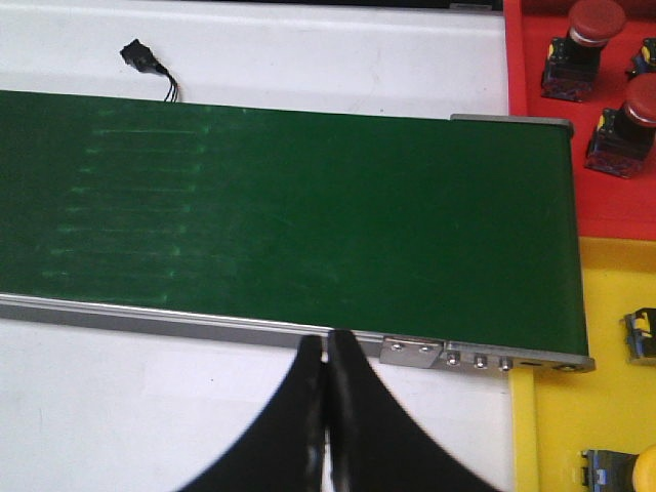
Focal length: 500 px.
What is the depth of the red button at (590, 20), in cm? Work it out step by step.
Physical size ~ 3.7 cm
Opposite edges: (570, 20), (625, 20)
Size in pixels = 625 - 570 = 55 px
Depth = focal length * physical size / size in pixels = 500 * 3.7 / 55 = 33.6 cm
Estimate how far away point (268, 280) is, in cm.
30.1
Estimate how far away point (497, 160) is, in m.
0.325
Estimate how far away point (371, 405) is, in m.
0.082
